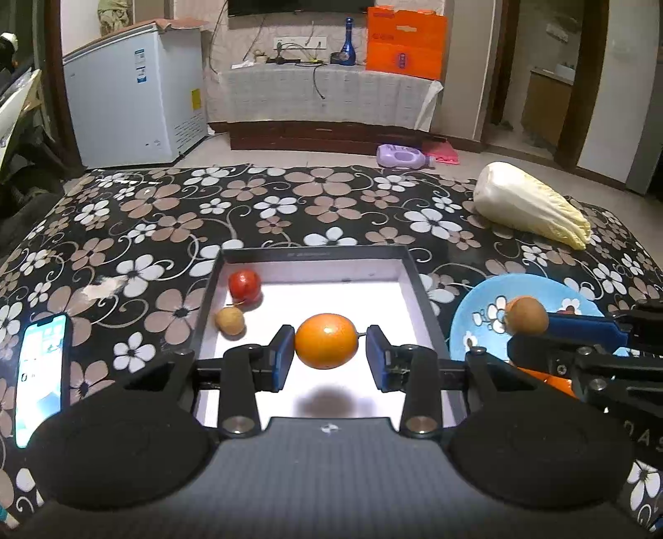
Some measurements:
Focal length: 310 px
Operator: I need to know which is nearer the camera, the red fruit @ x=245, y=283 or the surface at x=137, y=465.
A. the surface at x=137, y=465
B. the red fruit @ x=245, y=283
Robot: A. the surface at x=137, y=465
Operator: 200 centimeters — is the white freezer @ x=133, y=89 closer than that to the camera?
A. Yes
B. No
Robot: A. Yes
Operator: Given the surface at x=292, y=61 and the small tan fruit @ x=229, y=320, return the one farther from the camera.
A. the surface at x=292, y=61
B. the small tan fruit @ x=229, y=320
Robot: A. the surface at x=292, y=61
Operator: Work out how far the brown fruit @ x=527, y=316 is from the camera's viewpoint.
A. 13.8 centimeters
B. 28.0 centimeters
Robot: A. 13.8 centimeters
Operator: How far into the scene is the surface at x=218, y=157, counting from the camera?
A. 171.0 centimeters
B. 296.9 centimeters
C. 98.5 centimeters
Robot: A. 171.0 centimeters
